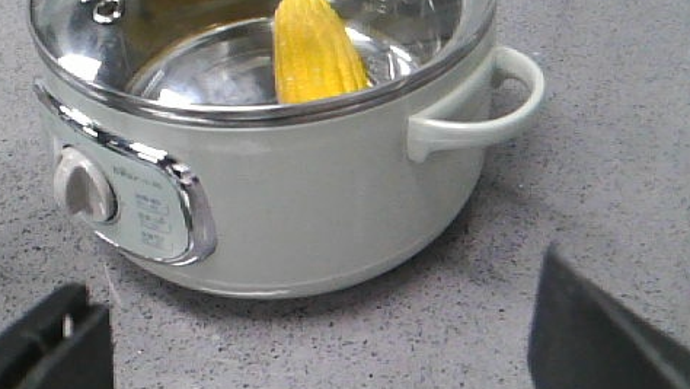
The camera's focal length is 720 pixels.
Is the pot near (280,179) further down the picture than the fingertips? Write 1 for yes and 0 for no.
0
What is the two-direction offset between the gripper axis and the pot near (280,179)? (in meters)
left: 0.014, then down: 0.055
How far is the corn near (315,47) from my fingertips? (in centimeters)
29.3
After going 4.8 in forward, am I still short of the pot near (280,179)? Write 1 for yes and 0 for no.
1
